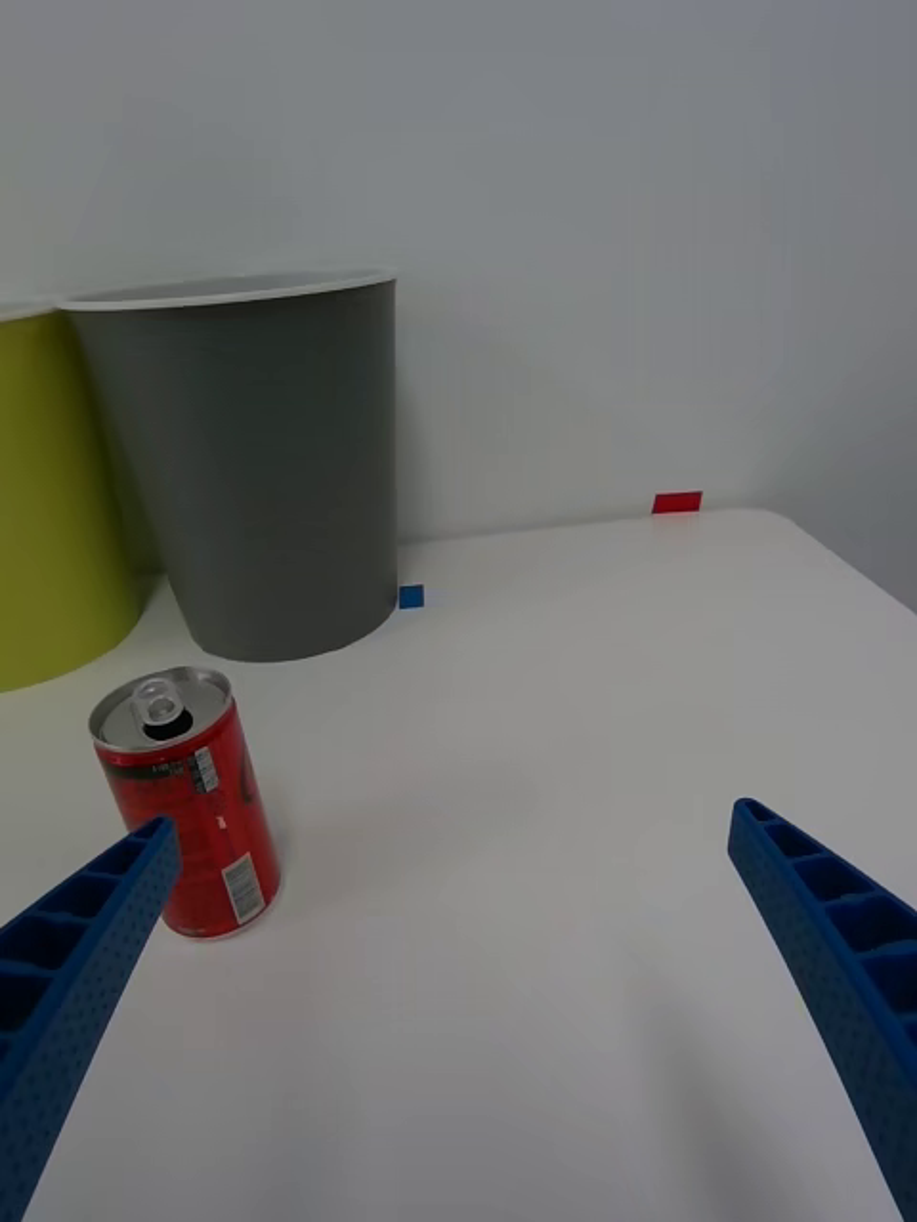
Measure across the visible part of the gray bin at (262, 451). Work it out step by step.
Physical size ≈ 27.8 cm
Edge pixels: (228, 279), (244, 659)
Size in the image = √((244 − 228)² + (659 − 279)²) = 380 px
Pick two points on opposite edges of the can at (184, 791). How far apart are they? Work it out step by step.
Physical size ≈ 11.0 cm
Edge pixels: (151, 675), (225, 934)
Size in the image = √((225 − 151)² + (934 − 675)²) = 269 px
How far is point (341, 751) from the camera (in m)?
0.41
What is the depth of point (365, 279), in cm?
41.7
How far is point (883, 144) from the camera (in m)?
0.55
